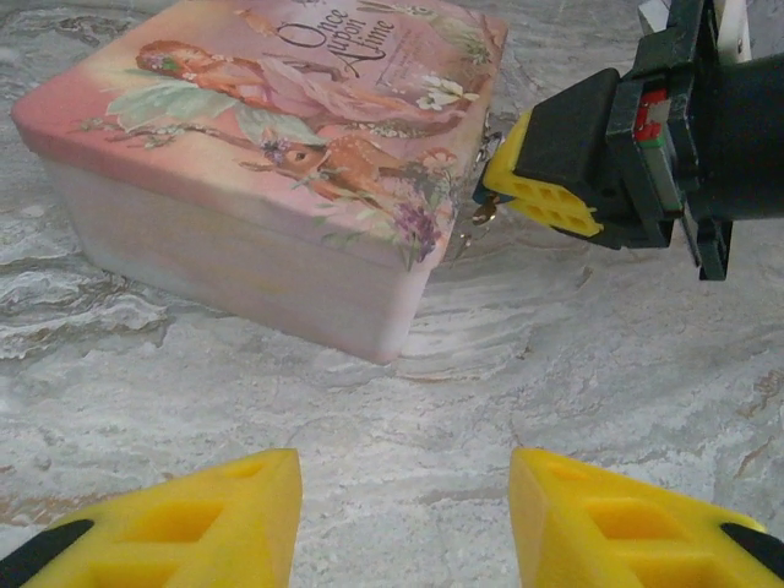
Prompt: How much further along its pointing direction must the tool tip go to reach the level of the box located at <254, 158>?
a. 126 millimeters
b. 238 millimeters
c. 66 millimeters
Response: a

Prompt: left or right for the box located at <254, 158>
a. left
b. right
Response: a

